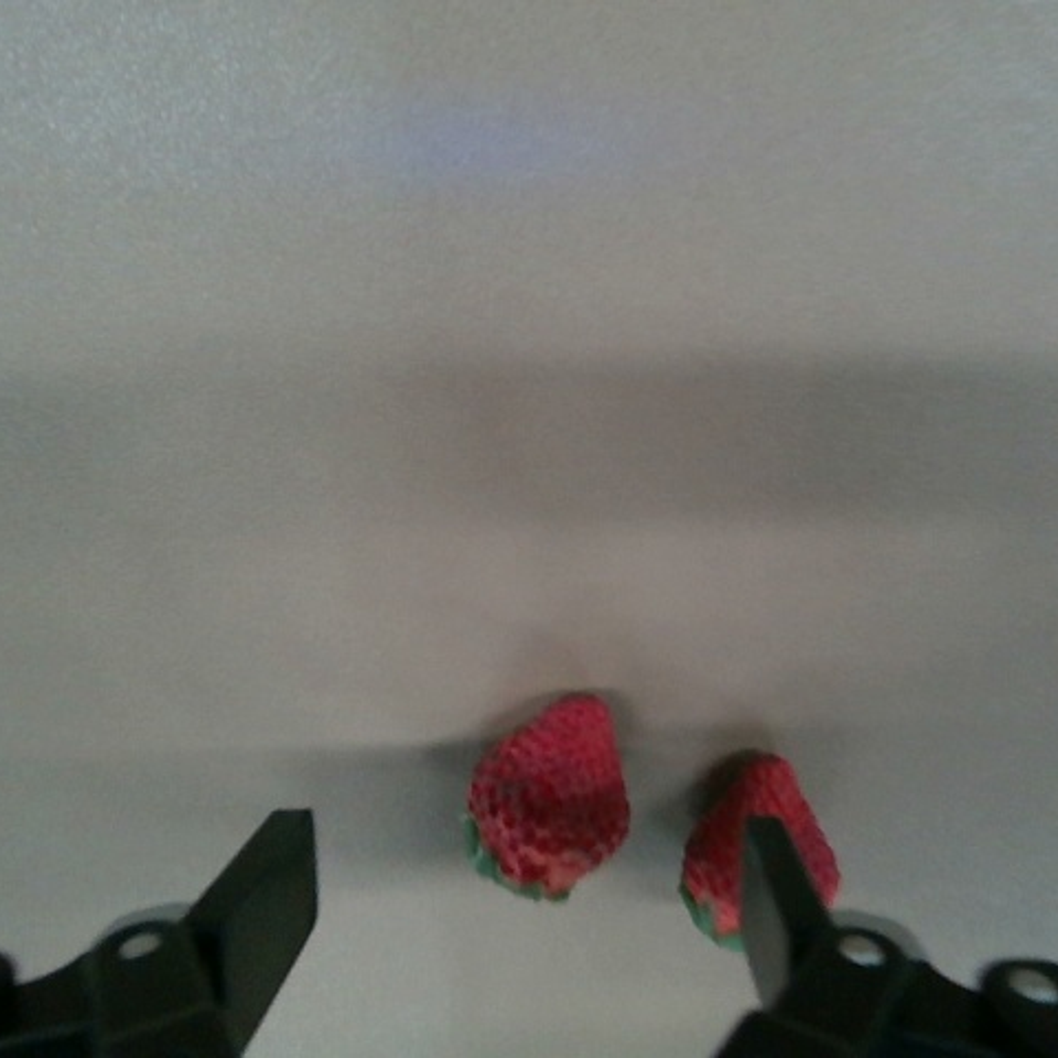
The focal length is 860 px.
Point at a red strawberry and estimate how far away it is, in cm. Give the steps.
Pixel: (549, 810)
Edges: (528, 723), (563, 898)
Apparent size = sqrt((563 - 528)**2 + (898 - 723)**2) = 178 px
Physical size ~ 3.5 cm
Distance from the camera = focal length * physical size / apparent size = 860 * 3.5 / 178 = 16.9 cm
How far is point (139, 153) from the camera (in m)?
0.144
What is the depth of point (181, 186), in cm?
14.6
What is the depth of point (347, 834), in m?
0.191
